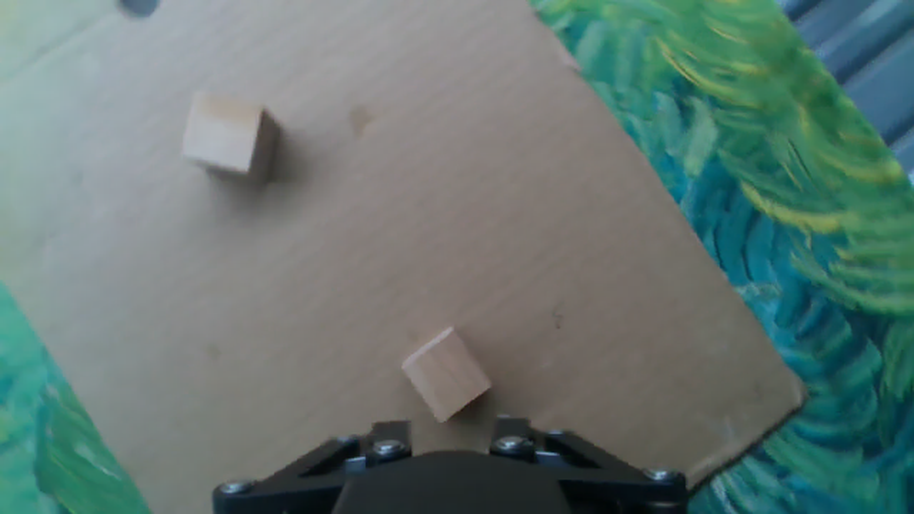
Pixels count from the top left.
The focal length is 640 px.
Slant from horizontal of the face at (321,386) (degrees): 0°
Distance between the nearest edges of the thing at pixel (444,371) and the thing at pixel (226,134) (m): 0.107m
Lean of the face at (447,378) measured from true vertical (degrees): 84°
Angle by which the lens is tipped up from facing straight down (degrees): 4°
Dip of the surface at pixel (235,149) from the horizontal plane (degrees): 3°
